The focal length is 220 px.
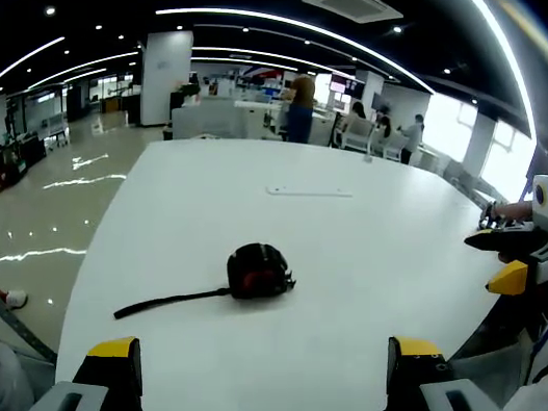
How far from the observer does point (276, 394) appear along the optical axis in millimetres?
195

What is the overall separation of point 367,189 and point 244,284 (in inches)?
27.24

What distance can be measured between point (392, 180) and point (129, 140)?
4770mm

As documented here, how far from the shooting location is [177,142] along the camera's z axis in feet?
3.227

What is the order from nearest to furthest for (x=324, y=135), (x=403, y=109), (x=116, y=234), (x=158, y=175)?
(x=116, y=234) < (x=158, y=175) < (x=324, y=135) < (x=403, y=109)

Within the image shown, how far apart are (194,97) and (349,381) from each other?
412.8 centimetres

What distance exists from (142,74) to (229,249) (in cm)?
601.5

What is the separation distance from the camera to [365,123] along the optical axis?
126.09 inches

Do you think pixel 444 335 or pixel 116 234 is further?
pixel 116 234

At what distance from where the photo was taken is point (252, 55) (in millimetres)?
5796

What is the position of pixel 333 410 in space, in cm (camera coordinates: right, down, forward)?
(7.6, 25.1, 17.8)

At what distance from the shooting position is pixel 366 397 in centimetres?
19.2

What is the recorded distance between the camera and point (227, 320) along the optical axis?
28.0cm

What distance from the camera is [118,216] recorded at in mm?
433

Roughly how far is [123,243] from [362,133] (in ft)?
11.972

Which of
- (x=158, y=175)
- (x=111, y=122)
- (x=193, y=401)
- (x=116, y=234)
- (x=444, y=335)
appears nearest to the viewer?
(x=193, y=401)

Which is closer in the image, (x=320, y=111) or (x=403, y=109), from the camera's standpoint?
(x=320, y=111)

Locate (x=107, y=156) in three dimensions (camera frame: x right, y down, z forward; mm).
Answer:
(-2933, -982, 3053)

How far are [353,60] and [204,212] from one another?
760.9 centimetres

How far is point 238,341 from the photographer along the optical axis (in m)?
0.255

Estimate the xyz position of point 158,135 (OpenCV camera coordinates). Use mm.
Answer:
(-2444, -1564, 4121)

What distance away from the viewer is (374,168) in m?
1.163

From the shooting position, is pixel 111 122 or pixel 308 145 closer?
pixel 308 145
